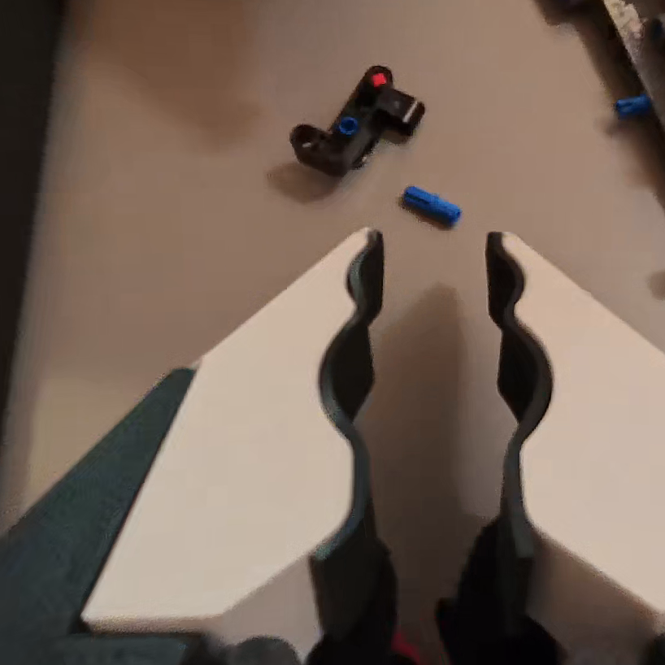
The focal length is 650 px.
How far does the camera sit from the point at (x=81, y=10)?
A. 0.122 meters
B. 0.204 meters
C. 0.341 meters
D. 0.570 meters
B.
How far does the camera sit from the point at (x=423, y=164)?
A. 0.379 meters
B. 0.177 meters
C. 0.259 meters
B.
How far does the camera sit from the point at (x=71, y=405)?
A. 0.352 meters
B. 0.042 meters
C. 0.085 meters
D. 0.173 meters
D.
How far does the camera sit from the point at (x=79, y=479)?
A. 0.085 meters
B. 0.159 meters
A.
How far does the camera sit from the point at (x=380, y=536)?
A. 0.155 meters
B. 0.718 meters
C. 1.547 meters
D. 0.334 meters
A.
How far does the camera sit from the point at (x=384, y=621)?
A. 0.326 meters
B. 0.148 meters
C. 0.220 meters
B.
